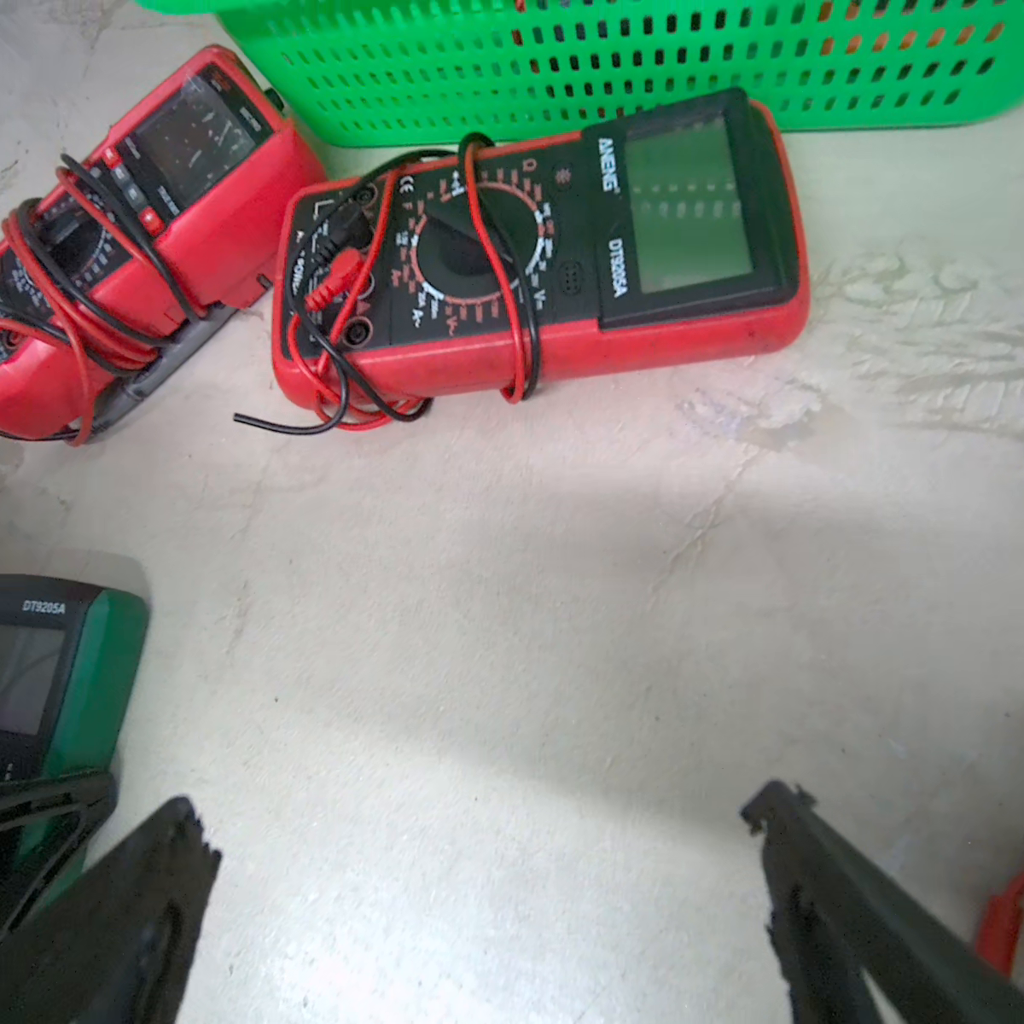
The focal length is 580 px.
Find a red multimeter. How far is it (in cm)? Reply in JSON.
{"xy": [601, 250], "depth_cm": 19.5}
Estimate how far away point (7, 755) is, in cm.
20.8
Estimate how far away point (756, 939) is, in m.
0.160
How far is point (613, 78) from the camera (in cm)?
21.2
